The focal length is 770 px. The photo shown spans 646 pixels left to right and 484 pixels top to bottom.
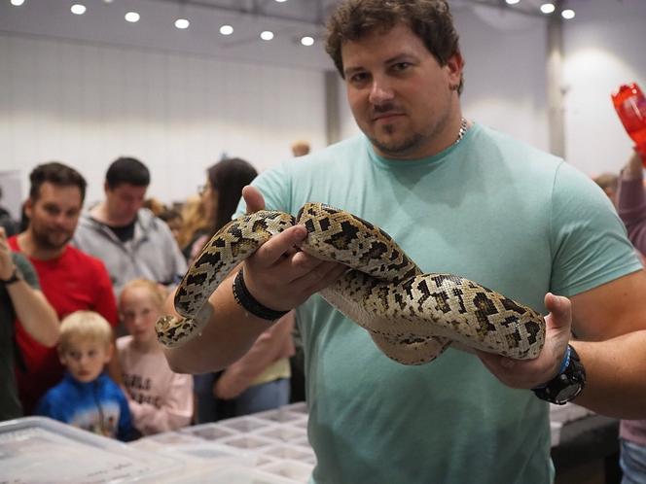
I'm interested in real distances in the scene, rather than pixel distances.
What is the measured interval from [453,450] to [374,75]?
0.82 meters

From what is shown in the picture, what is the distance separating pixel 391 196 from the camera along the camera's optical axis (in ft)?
5.58

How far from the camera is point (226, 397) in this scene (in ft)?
10.5

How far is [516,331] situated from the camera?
4.11ft

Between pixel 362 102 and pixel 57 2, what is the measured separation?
1405 mm

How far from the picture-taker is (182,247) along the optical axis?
15.5ft

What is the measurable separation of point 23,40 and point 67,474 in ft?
6.37

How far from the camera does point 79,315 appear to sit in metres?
3.05

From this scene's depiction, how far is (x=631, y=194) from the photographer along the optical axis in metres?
2.80

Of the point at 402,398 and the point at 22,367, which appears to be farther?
the point at 22,367

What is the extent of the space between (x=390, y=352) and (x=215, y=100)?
714cm

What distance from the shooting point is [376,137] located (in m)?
1.68

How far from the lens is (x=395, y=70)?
5.51ft

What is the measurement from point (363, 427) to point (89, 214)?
275cm

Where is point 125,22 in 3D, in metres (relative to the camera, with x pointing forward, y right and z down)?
(3.48, -0.89, -0.99)

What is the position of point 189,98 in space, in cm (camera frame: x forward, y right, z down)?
(770, -134, -144)

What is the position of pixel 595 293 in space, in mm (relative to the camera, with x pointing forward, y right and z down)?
(1581, 562, 107)

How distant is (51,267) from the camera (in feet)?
10.5

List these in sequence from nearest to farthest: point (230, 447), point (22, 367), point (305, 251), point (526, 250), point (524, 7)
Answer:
point (305, 251), point (526, 250), point (230, 447), point (22, 367), point (524, 7)

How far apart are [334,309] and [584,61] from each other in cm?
595

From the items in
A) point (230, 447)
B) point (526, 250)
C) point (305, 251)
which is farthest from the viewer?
point (230, 447)

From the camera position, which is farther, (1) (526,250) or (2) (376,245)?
(1) (526,250)

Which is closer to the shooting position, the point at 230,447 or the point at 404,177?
the point at 404,177
